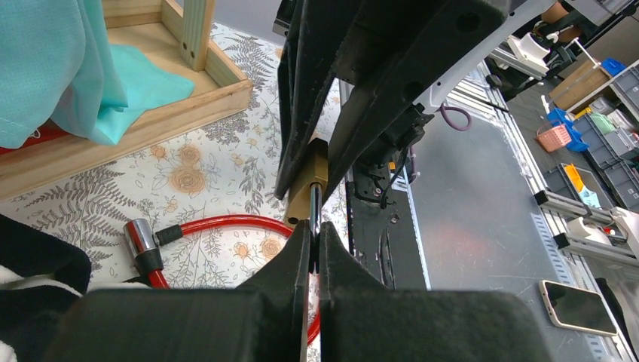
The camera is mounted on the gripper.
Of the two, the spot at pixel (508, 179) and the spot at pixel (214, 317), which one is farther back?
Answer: the spot at pixel (508, 179)
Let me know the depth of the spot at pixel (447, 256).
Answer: 53.8 centimetres
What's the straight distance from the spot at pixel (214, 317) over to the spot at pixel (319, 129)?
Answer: 56.0 centimetres
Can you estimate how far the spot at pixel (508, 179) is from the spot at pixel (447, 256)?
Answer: 34.6 centimetres
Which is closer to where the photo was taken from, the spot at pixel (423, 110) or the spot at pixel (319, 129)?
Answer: the spot at pixel (423, 110)
